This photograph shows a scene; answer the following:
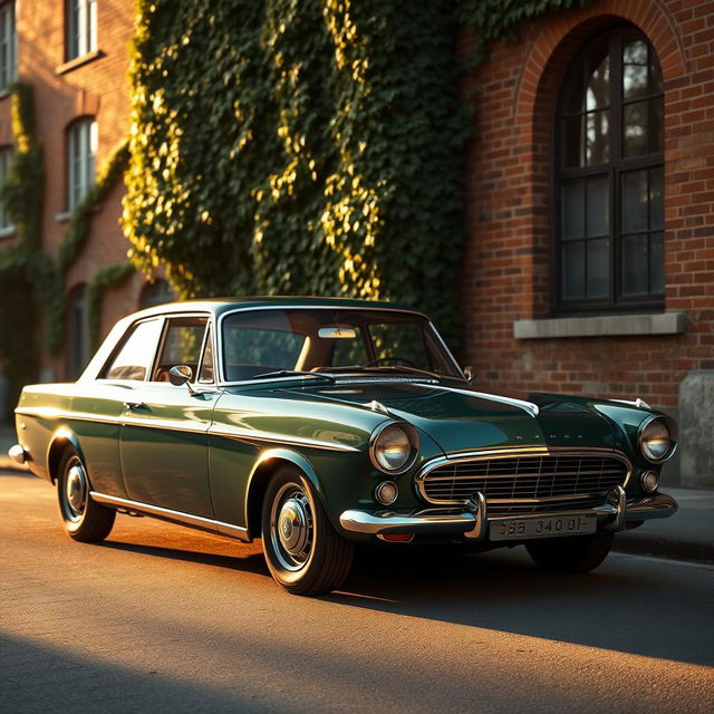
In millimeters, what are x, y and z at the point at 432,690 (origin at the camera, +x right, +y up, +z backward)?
(279, -1233, -4855)

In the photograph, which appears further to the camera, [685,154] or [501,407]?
[685,154]

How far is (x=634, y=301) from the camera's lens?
41.7ft

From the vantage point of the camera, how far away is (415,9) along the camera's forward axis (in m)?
14.1

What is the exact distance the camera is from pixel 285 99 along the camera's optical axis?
49.5 ft

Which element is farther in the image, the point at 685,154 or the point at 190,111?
the point at 190,111

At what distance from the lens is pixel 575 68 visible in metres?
13.4

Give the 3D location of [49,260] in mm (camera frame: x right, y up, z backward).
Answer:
(-5535, 1738, -23625)

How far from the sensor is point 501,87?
13.9 metres

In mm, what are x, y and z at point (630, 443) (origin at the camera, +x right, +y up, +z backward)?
(1461, -461, -6996)

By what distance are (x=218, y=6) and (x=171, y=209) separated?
2596mm

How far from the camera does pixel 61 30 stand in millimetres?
23266

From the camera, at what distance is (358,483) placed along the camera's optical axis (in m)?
6.26

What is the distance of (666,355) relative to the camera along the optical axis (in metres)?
12.0

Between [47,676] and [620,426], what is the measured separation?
11.1 feet

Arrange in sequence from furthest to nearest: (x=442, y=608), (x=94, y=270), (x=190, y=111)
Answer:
1. (x=94, y=270)
2. (x=190, y=111)
3. (x=442, y=608)

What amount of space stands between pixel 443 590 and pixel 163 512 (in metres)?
1.87

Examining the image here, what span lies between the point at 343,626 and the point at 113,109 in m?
16.7

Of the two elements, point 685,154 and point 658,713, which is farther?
point 685,154

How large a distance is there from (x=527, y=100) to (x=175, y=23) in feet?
18.8

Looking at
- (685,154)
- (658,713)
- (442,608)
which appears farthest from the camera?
(685,154)

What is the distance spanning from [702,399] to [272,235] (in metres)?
5.81

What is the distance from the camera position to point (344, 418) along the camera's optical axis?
6430mm
